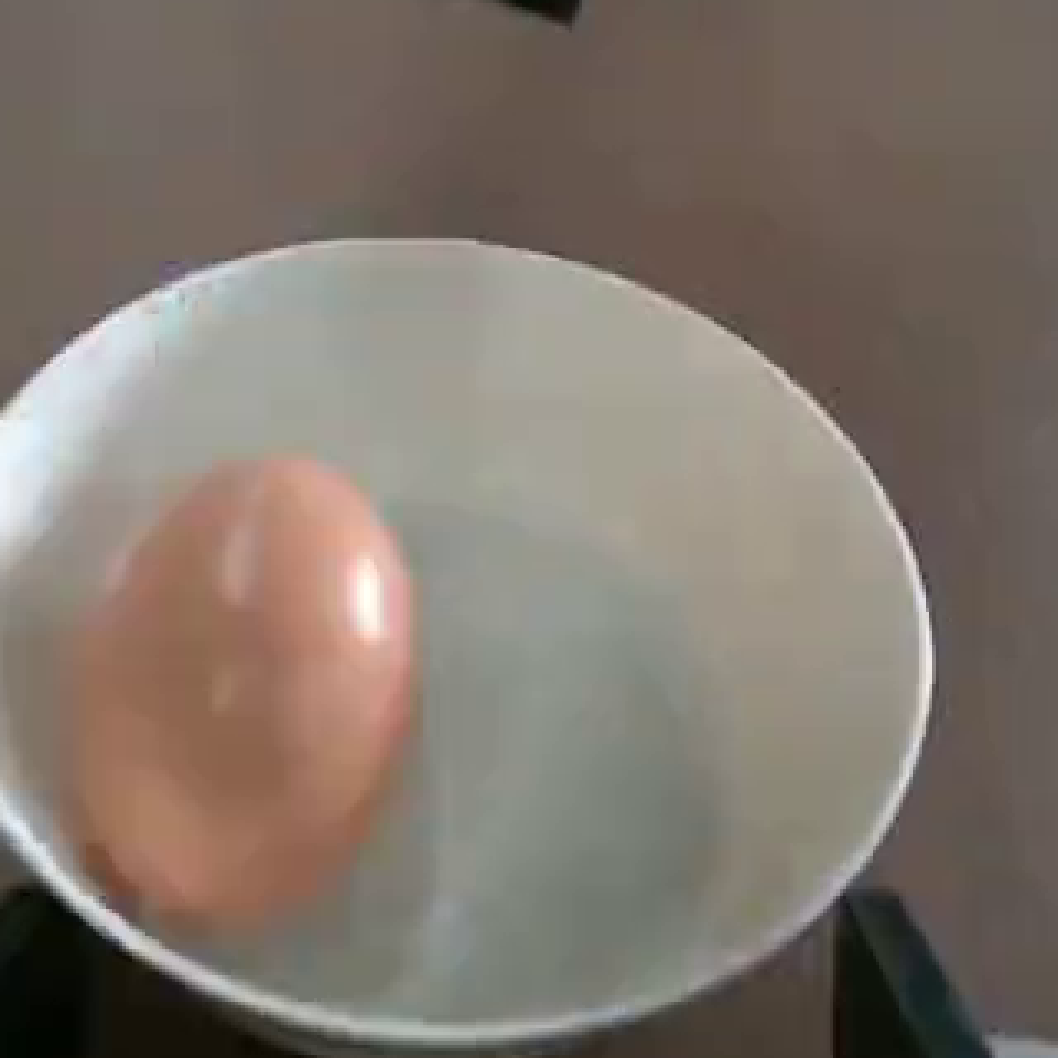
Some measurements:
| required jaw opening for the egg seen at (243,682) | 4.2 centimetres |
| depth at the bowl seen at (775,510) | 18.4 centimetres |
